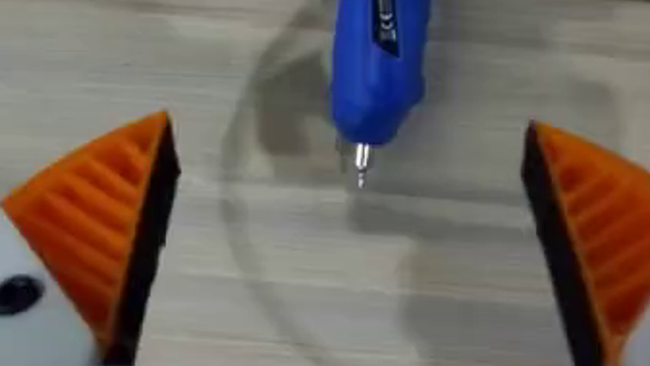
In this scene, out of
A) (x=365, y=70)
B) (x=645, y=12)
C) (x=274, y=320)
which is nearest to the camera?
(x=365, y=70)

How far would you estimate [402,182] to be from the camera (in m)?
0.396

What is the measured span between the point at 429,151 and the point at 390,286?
3.20 inches

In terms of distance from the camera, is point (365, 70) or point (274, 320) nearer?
point (365, 70)

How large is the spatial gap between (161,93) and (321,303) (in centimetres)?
15.0

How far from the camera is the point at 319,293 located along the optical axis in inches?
16.25

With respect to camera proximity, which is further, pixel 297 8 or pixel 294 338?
pixel 294 338

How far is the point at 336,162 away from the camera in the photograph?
39.4 cm

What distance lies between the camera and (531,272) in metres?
0.406

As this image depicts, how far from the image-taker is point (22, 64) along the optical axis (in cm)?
38.6

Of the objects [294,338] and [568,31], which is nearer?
[568,31]

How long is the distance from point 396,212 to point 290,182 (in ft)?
0.204

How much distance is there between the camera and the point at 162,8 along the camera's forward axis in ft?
1.234

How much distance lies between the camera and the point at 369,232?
0.403 metres

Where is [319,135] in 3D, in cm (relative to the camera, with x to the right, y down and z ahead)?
(-0.3, -2.7, 39.1)

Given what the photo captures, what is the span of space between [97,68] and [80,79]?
0.012 m

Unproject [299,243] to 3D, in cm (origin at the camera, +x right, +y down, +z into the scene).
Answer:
(-1.4, 3.4, 40.6)

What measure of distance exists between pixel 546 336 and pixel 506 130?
4.88 inches

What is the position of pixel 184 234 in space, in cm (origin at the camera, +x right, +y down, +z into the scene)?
(-7.9, 2.8, 40.6)

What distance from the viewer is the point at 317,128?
1.278 ft

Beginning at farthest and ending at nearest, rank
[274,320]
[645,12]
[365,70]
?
[274,320] → [645,12] → [365,70]

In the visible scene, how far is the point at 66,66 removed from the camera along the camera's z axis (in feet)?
1.264

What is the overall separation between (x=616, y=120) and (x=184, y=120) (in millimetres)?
239
